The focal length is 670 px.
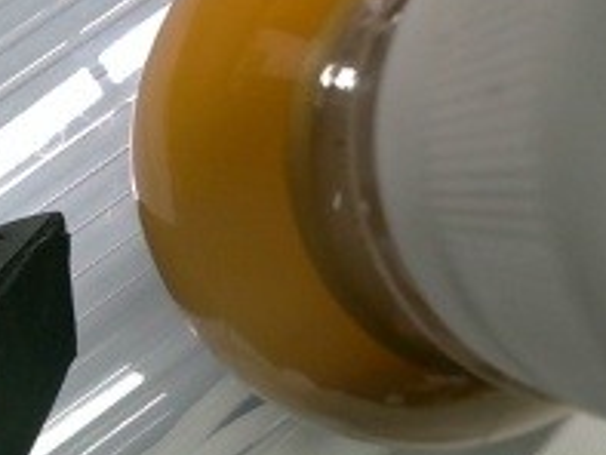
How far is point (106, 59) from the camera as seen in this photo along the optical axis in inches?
7.06

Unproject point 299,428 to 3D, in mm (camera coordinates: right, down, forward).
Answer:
(-1, 37, 124)

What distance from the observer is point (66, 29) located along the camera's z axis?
17.6 cm

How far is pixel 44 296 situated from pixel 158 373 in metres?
0.108

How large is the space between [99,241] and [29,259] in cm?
10.2

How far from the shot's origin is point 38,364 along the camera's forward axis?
8.5 cm

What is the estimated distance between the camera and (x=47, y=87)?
17.7 cm

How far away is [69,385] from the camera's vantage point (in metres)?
0.185

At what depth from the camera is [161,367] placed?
190mm

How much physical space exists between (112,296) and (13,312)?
108mm

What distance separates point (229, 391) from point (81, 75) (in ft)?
0.325

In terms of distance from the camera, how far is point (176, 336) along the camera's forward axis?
0.190 metres

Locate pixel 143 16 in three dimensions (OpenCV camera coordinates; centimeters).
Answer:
(-4.4, -5.8, 18.0)

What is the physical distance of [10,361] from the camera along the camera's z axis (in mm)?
78
